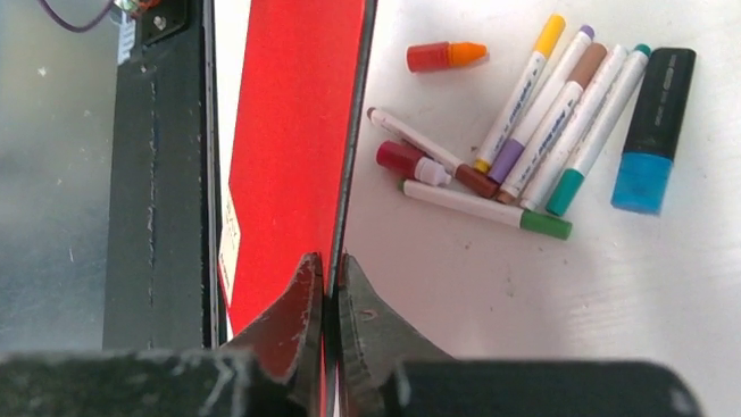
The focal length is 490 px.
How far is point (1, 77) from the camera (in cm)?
72.8
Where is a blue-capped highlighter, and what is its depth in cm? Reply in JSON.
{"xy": [648, 148], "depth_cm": 29.0}
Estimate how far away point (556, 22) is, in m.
0.342
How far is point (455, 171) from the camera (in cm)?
35.7
